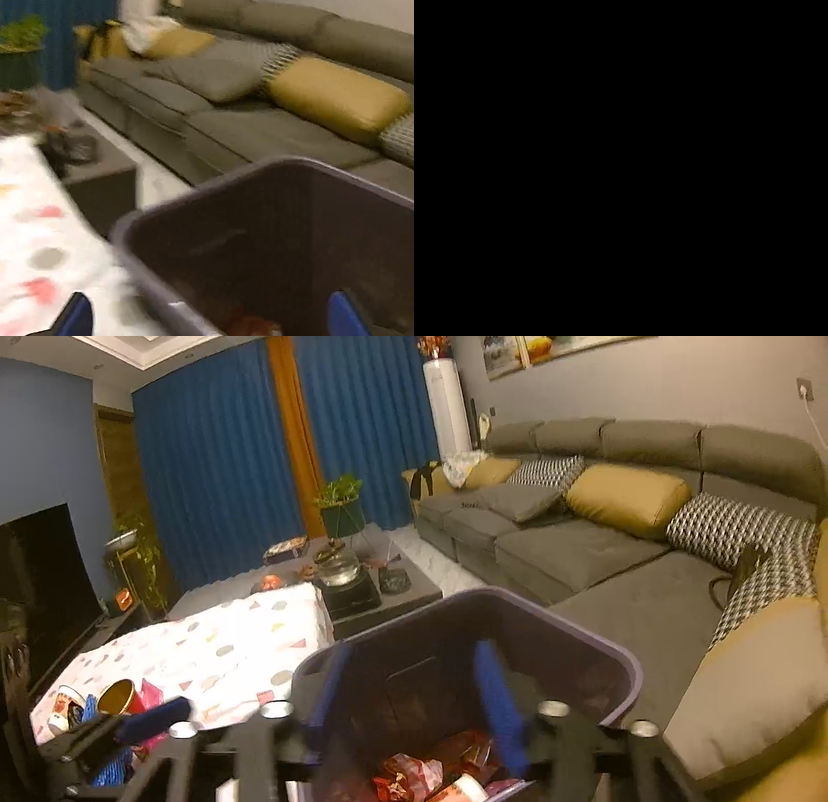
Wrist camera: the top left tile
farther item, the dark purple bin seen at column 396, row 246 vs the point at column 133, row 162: The point at column 133, row 162
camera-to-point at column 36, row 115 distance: 2.7 ft
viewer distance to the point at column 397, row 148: 4.1 ft
